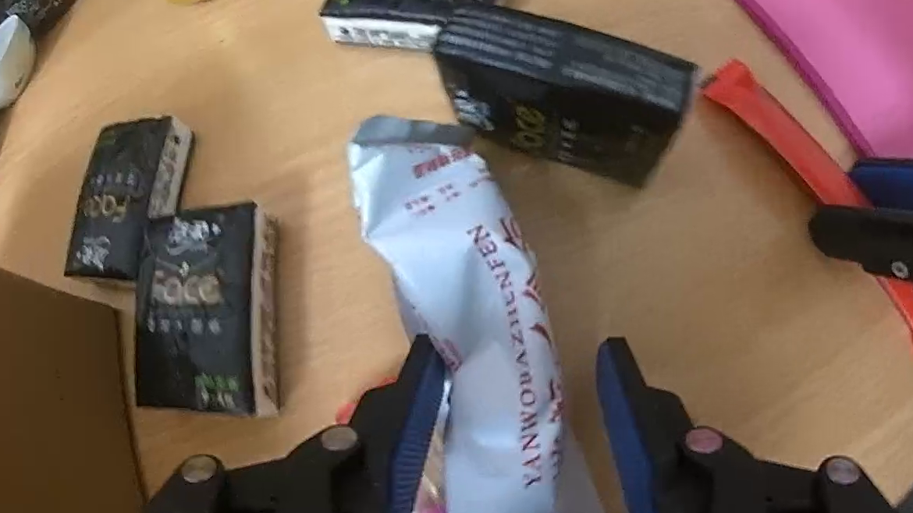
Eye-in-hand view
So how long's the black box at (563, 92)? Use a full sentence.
Physically, the black box at (563, 92) is about 59 millimeters in length.
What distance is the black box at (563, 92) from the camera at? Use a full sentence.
The camera is separated from the black box at (563, 92) by 105 millimeters.
